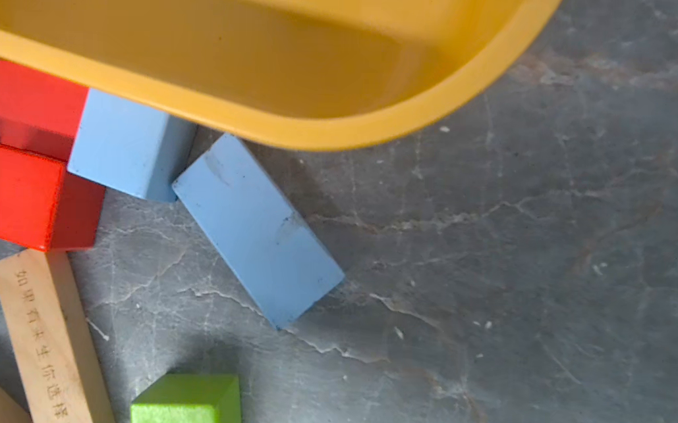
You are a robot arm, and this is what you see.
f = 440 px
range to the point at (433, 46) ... 15.9 cm.
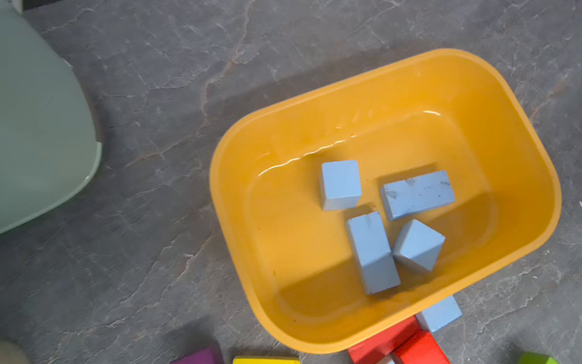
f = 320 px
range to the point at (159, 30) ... 34.6 cm.
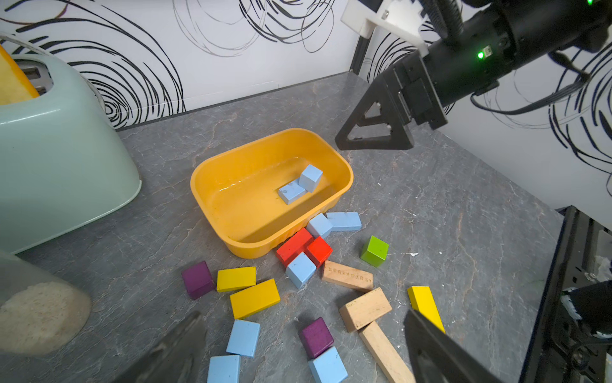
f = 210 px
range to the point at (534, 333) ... 33.3 cm.
